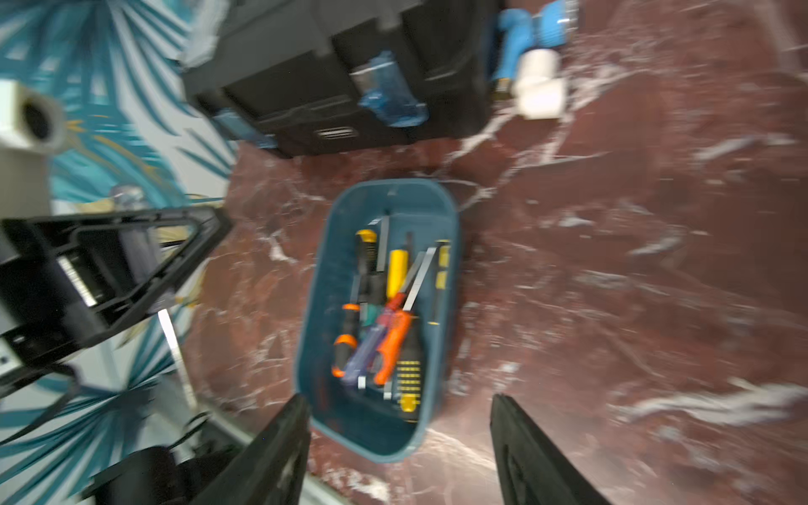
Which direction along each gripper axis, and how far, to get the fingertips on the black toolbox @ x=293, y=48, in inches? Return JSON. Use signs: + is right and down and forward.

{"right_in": -3.9, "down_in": -5.0, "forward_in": 9.9}

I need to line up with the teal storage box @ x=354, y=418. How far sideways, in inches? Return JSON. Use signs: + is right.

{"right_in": -1.8}

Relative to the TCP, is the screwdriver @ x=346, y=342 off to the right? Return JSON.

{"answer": false}

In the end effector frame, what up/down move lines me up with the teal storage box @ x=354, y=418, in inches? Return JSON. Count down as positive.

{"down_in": 7.8}

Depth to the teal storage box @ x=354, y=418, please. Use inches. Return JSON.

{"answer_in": 11.9}

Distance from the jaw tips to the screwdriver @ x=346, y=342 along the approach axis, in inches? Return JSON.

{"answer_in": 7.6}

